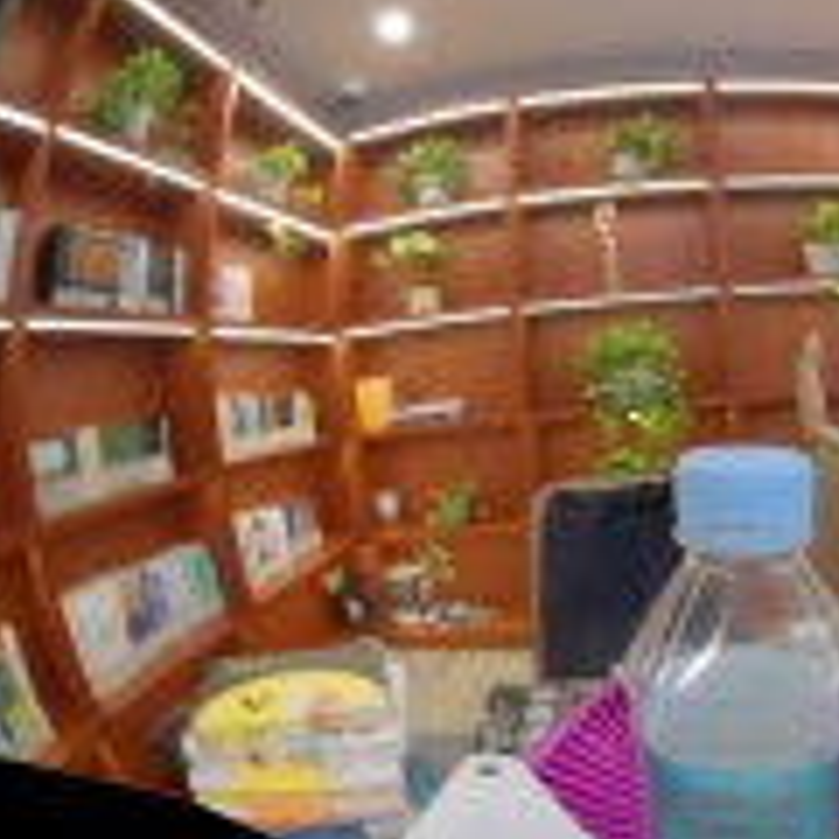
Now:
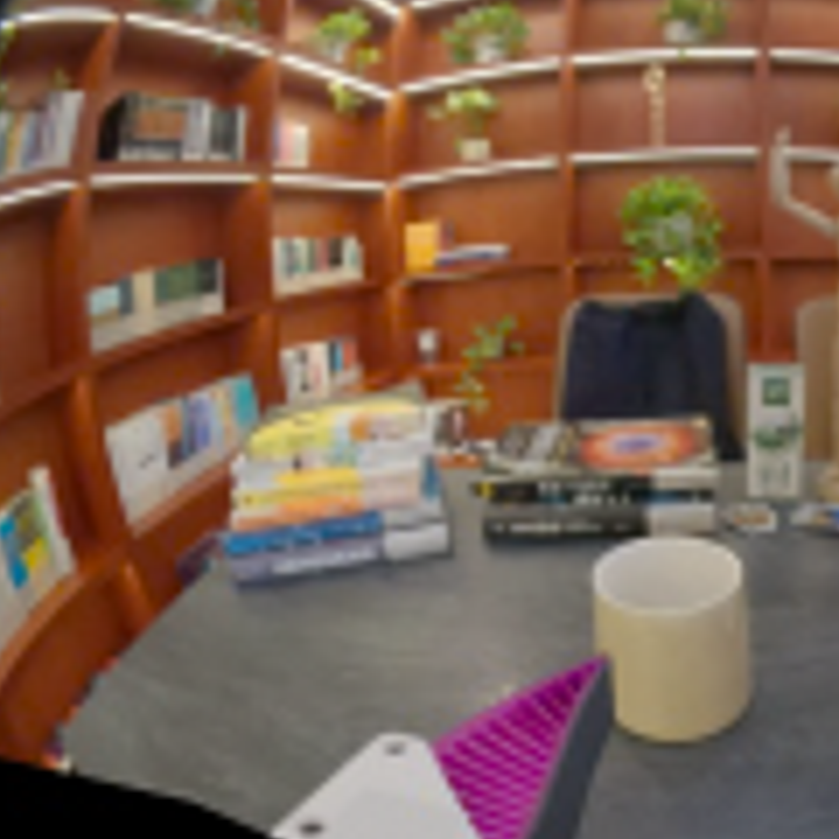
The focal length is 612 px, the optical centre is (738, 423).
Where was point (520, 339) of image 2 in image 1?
[483, 502]
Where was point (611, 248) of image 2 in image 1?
[572, 402]
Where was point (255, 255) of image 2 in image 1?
[201, 415]
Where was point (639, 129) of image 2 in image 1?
[592, 272]
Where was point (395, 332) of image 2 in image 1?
[352, 494]
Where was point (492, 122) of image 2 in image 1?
[439, 268]
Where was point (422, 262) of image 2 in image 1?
[376, 421]
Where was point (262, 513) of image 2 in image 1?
[227, 811]
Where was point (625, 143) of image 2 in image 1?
[578, 288]
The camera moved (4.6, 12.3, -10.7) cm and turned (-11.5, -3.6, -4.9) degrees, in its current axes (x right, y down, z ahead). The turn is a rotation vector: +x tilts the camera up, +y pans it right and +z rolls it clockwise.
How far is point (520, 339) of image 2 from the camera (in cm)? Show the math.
Same point in image 1: (483, 502)
Lens distortion: too large to triangulate
Estimated depth: about 264.1 cm
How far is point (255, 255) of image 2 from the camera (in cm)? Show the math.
Same point in image 1: (201, 415)
Lens distortion: too large to triangulate
Estimated depth: about 143.4 cm
